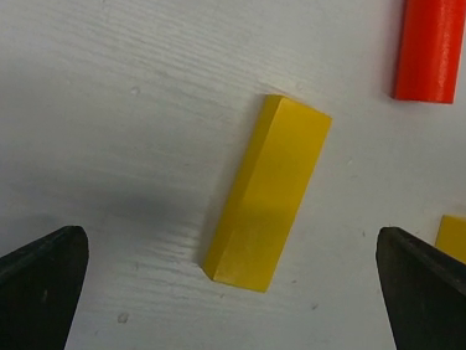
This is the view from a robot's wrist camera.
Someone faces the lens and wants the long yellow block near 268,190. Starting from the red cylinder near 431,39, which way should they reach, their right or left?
right

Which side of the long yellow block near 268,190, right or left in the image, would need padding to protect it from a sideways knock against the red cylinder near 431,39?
right

